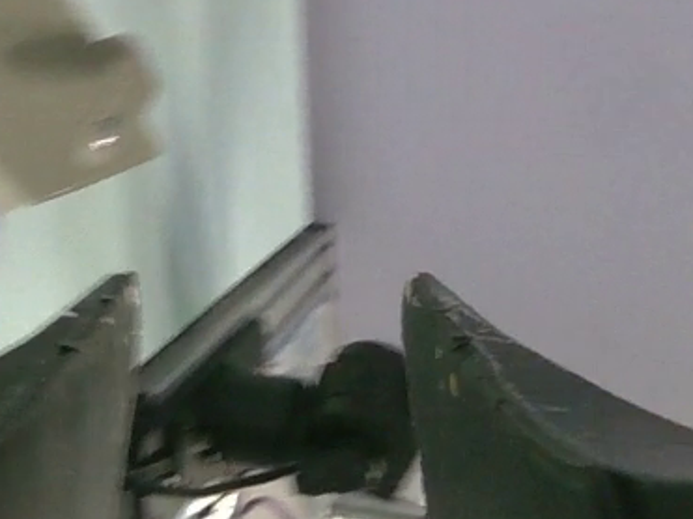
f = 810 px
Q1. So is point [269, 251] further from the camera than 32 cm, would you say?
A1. yes

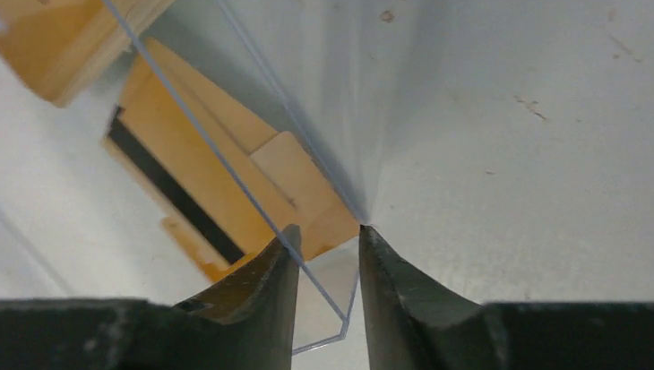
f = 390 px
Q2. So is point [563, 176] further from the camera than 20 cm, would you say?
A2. no

